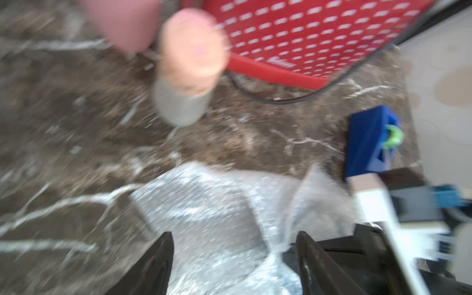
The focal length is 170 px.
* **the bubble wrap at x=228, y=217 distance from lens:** 22.6 cm.
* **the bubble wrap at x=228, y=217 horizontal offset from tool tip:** 0.7 cm left.
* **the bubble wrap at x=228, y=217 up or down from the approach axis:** Down.
